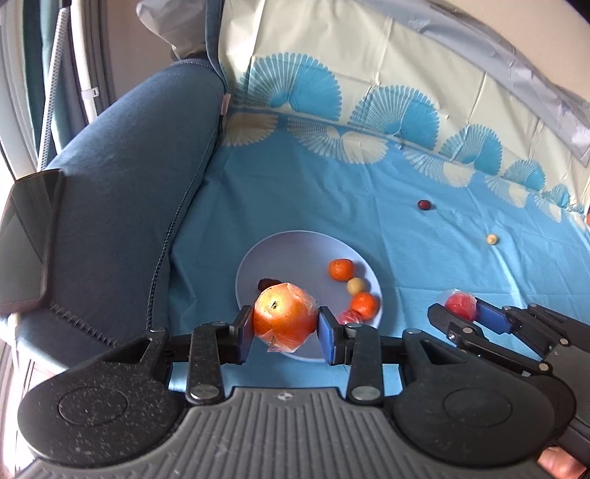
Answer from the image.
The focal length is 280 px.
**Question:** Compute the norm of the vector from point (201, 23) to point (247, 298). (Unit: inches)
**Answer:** Approximately 25.5 inches.

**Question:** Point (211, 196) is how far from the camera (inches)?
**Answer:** Approximately 18.0 inches.

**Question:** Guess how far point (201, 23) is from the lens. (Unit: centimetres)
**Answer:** Approximately 48.3 centimetres.

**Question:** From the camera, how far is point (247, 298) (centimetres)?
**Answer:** Approximately 33.0 centimetres.

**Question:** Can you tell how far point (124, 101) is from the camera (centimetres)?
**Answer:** Approximately 35.4 centimetres.

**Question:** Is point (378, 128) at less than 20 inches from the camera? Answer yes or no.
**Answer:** No.

